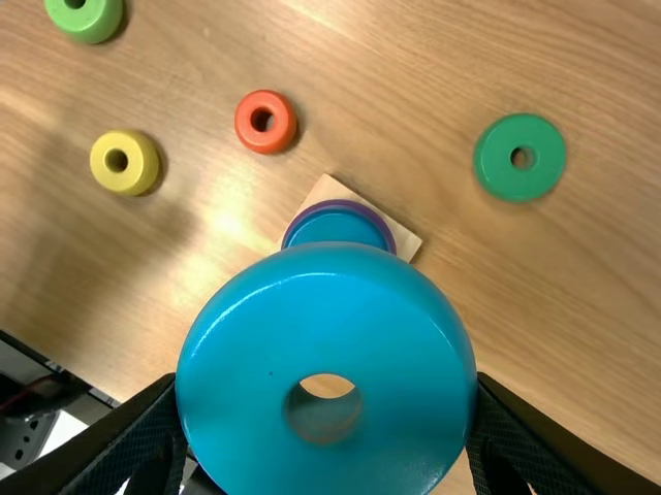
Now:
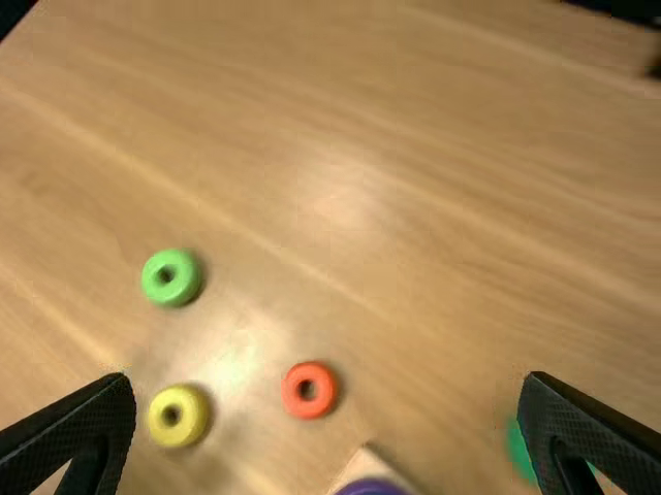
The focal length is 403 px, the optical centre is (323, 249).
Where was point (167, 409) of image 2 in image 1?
[111, 155]
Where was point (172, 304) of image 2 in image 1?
[94, 38]
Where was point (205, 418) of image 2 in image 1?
[156, 163]
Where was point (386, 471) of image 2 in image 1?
[349, 194]
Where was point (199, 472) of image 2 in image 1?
[160, 217]
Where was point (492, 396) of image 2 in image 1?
[460, 115]
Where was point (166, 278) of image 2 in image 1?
[80, 5]
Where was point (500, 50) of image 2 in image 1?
out of view
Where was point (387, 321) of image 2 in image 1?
[349, 39]
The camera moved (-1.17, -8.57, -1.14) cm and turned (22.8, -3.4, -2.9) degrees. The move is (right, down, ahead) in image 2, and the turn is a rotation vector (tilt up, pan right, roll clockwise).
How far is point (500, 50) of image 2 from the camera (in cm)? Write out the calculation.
Same point in image 1: out of view, so can't triangulate
Depth by eye ≈ 37.5 cm
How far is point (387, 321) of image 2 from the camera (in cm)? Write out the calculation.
Same point in image 1: (349, 39)
Lens distortion: small
Without the rotation = (349, 39) rotated by (-22.8, 3.4, 2.9) degrees = (375, 217)
Parallax in y = 217 - 321 = -104 px
Pixels from centre = 217 - 249 = -32 px
Depth = (focal length × move down - pixels from centre × move ahead) / parallax = (403 × (-8.57) - (-32) × (-1.14)) / (-104) = (-3453.71 - 36.48) / (-104) = -3490.19 / (-104) = 33.6 cm
